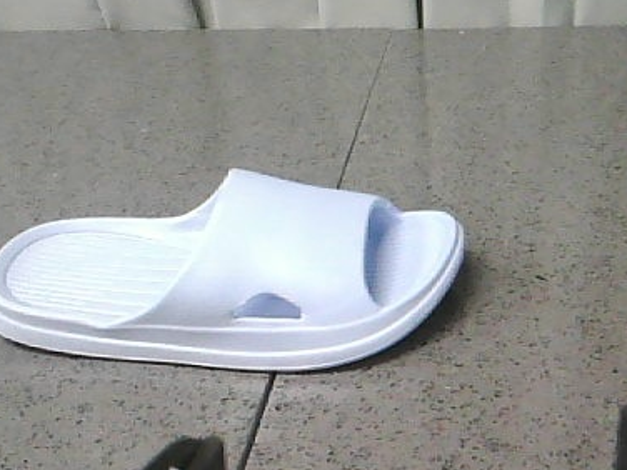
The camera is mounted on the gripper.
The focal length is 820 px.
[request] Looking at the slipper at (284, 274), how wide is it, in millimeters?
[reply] 96 millimeters
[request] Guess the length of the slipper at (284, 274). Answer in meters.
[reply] 0.227 meters
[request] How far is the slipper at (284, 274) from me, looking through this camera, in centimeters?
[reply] 37.4 centimeters
